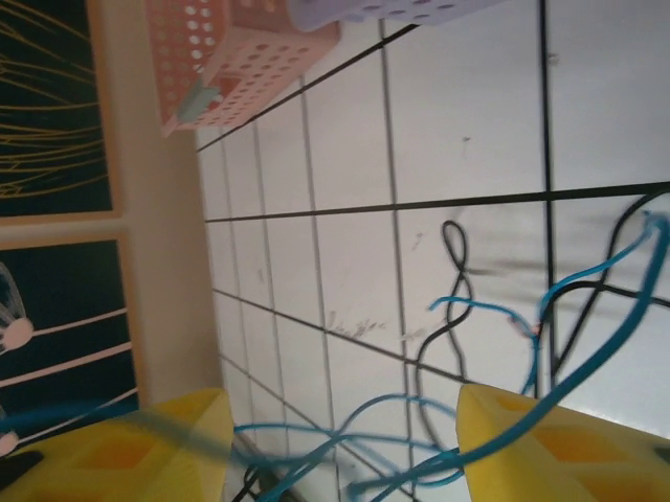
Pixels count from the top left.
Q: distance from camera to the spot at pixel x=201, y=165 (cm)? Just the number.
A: 58.1
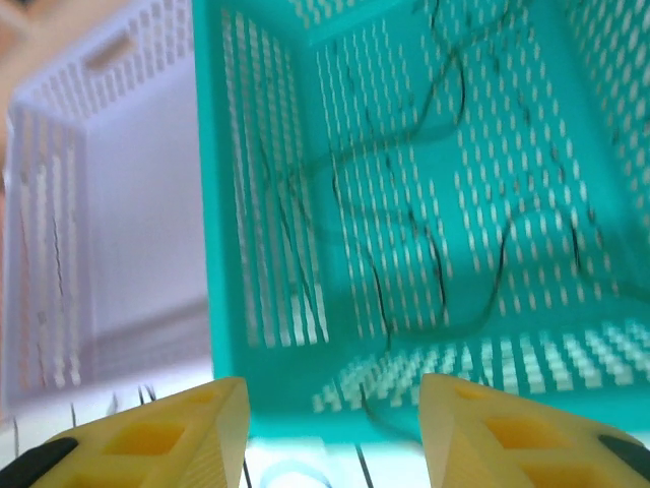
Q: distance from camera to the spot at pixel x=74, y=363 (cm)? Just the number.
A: 39.3
